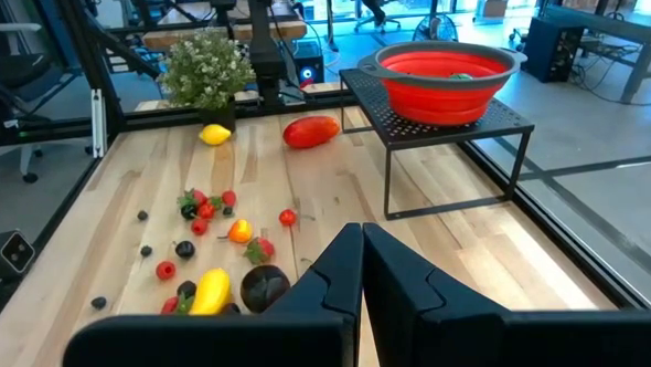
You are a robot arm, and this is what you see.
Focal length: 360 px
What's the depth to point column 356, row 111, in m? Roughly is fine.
Approximately 0.89 m
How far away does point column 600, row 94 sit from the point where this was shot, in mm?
Approximately 2787 mm
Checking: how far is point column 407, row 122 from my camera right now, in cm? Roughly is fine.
Approximately 51 cm
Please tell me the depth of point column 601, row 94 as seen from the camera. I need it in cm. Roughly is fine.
Approximately 278 cm
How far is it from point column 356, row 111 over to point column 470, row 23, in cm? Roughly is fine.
Approximately 405 cm
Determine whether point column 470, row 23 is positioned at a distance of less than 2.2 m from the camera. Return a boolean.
False
